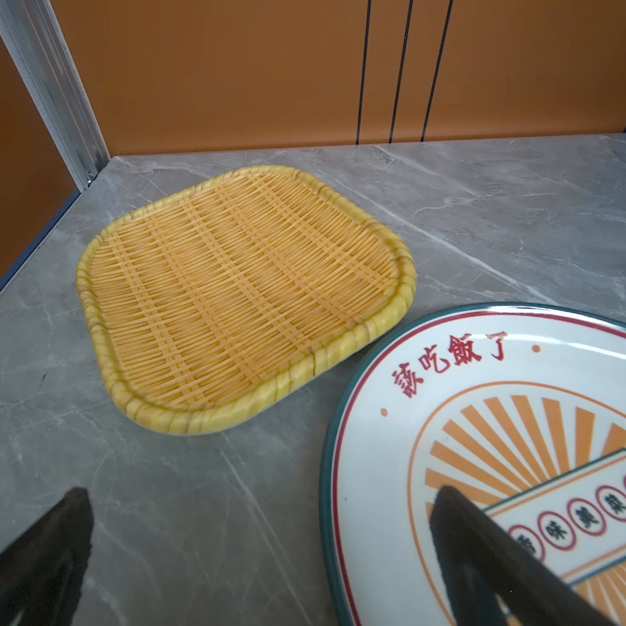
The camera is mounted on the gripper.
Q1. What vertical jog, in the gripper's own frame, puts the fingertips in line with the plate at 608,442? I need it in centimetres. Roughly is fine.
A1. down 3 centimetres

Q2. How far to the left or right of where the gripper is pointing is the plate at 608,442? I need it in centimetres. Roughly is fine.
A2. right 16 centimetres

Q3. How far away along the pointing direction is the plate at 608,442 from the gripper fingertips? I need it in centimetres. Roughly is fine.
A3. roughly 5 centimetres

